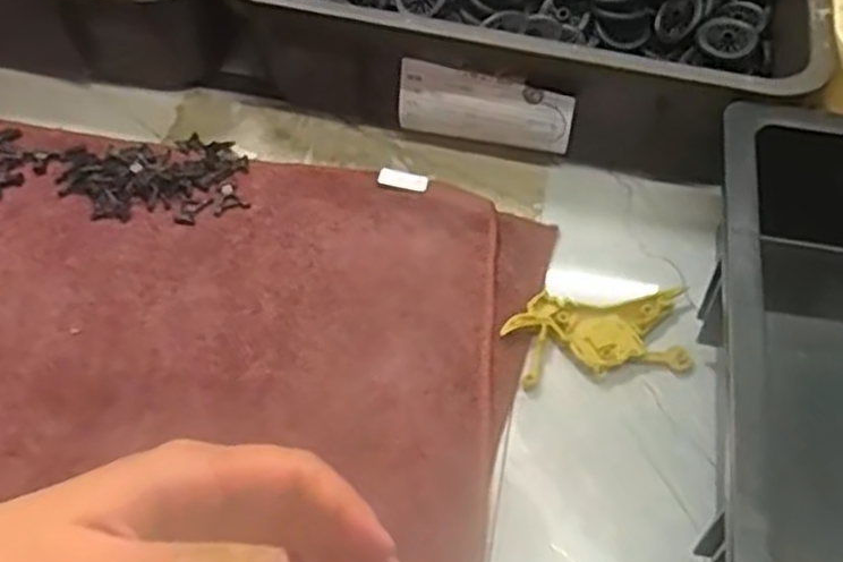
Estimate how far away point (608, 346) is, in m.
0.45
